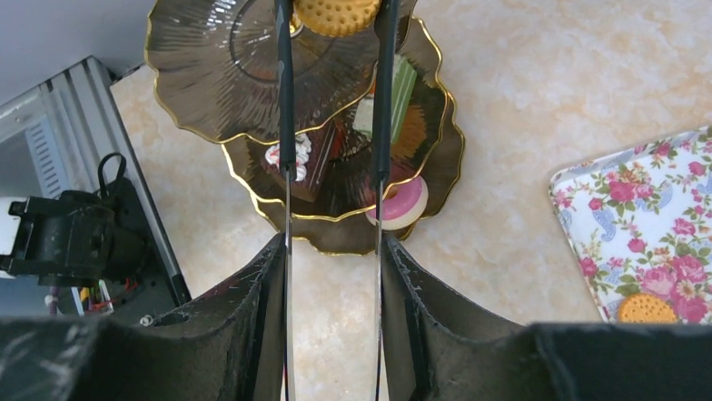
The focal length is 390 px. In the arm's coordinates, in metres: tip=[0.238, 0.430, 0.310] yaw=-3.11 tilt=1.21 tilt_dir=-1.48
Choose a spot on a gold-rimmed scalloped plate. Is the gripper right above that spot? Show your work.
Gold-rimmed scalloped plate: pixel (212, 44)
Going straight down, the gripper lands at: (377, 294)
Error right in the image ≈ -0.090 m
Error up in the image ≈ 0.138 m
Image right, in the arm's axes = (cos(yaw), sin(yaw)) = (cos(-3.11), sin(-3.11)) = (-1.000, -0.032)
Image up, in the arm's axes = (-sin(yaw), cos(yaw)) = (0.032, -1.000)
Move = error right × image right + error up × image up = -0.090 × (-1.000, -0.032) + 0.138 × (0.032, -1.000) = (0.094, -0.135) m
Goal = tip + move = (0.238, 0.430) + (0.094, -0.135) = (0.332, 0.295) m
Length of the move = √(0.094² + (-0.135)²) = 0.165 m
Lined up (within 0.02 m)? 0.165 ≥ 0.02, so no
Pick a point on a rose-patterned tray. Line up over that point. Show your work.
Rose-patterned tray: pixel (642, 202)
Going straight down, the gripper lands at: (377, 294)
Error right in the image ≈ 0.278 m
Error up in the image ≈ 0.089 m
Image right, in the arm's axes = (cos(yaw), sin(yaw)) = (cos(-3.11), sin(-3.11)) = (-1.000, -0.032)
Image up, in the arm's axes = (-sin(yaw), cos(yaw)) = (0.032, -1.000)
Move = error right × image right + error up × image up = 0.278 × (-1.000, -0.032) + 0.089 × (0.032, -1.000) = (-0.275, -0.098) m
Goal = tip + move = (0.238, 0.430) + (-0.275, -0.098) = (-0.037, 0.332) m
Length of the move = √((-0.275)² + (-0.098)²) = 0.292 m
Lined up before moving (within 0.02 m)? 0.292 ≥ 0.02, so no
